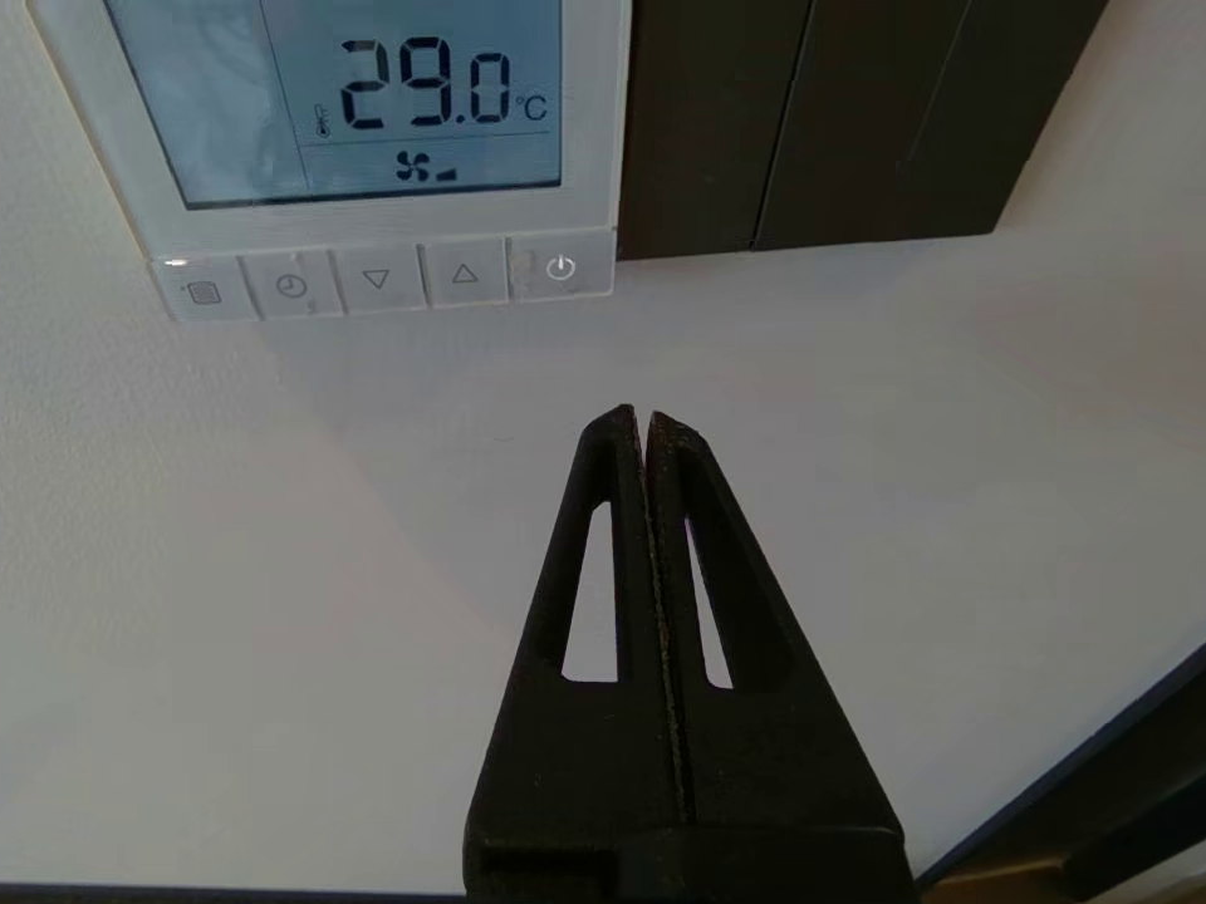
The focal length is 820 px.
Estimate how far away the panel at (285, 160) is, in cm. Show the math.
Real size ≈ 8.2 cm
Opposite edges: (101, 160), (621, 160)
Size in pixels = 621 - 101 = 520 px
Distance from the camera = focal length × real size / size in pixels = 820 × 8.2 / 520 = 12.9 cm
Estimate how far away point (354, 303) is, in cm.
15.1
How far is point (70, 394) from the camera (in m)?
0.179
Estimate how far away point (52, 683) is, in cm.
25.8
